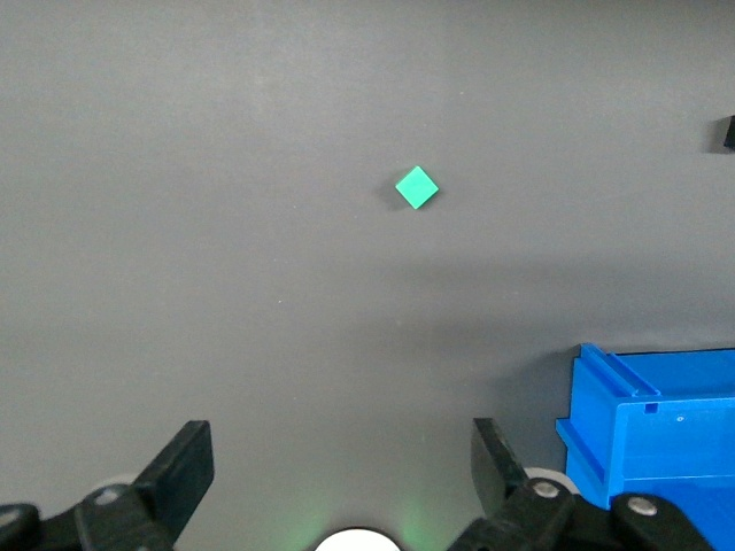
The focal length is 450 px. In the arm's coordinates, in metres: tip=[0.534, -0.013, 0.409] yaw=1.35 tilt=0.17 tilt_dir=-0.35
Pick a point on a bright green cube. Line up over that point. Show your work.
Bright green cube: pixel (417, 188)
Going straight down, the gripper lands at: (369, 247)
Gap right in the image ≈ 0.060 m
Gap up in the image ≈ 0.073 m
Image right, in the arm's axes = (cos(yaw), sin(yaw)) = (cos(1.35), sin(1.35)) = (0.219, 0.976)
Image up, in the arm's axes = (-sin(yaw), cos(yaw)) = (-0.976, 0.219)
Move = gap right * image right + gap up * image up = 0.060 * (0.219, 0.976) + 0.073 * (-0.976, 0.219) = (-0.058, 0.075) m
New position = tip + move = (0.534, -0.013) + (-0.058, 0.075) = (0.476, 0.062) m
Length of the move = sqrt((-0.058)^2 + 0.075^2) = 0.095 m
Lined up to begin with (within 0.02 m)? 0.095 >= 0.02, so no
